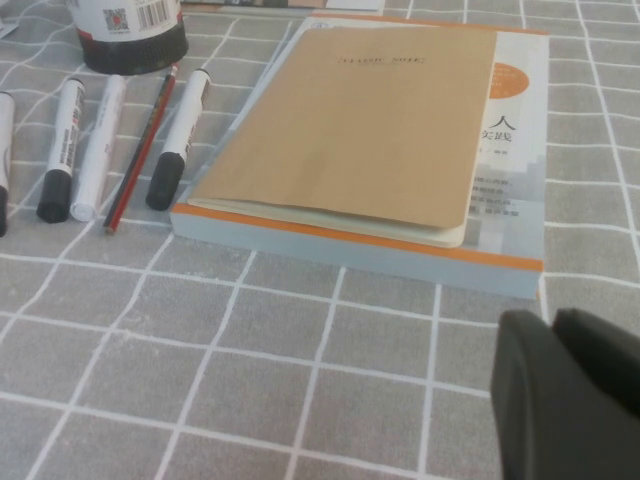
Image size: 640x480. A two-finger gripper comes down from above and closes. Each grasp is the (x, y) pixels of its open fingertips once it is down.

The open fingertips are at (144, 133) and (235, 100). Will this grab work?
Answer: Yes

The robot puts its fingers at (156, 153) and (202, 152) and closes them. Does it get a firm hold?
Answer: Yes

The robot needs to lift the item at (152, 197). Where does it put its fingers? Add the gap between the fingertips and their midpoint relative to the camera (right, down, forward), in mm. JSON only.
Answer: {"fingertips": [[156, 137], [213, 138]], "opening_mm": 37, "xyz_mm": [-81, -69, 386]}

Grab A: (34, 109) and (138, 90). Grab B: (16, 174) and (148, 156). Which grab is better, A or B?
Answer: B

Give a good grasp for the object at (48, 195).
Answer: [[19, 144], [152, 143]]

